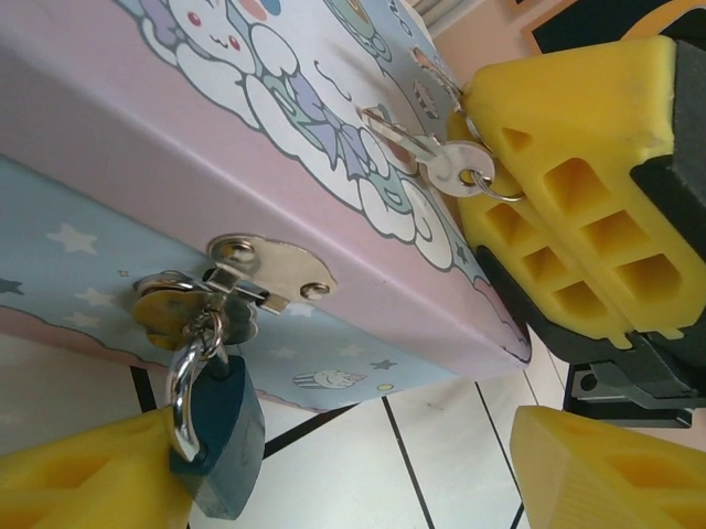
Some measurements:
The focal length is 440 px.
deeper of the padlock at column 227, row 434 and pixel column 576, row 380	Pixel column 576, row 380
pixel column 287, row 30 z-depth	7.7 cm
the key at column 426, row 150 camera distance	9.0 cm
